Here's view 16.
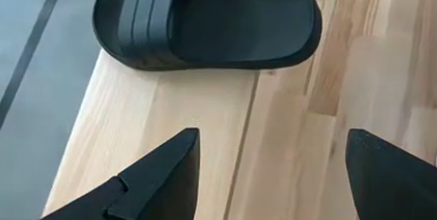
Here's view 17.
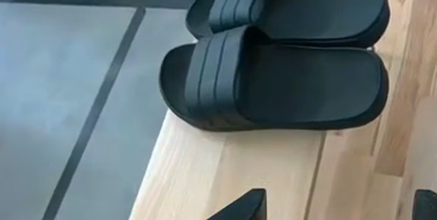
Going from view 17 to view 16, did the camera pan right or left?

right

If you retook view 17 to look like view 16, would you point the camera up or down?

down

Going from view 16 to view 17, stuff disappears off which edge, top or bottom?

bottom

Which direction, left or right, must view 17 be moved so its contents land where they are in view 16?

left

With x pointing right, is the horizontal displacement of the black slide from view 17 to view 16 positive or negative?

negative

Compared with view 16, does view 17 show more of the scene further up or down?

up

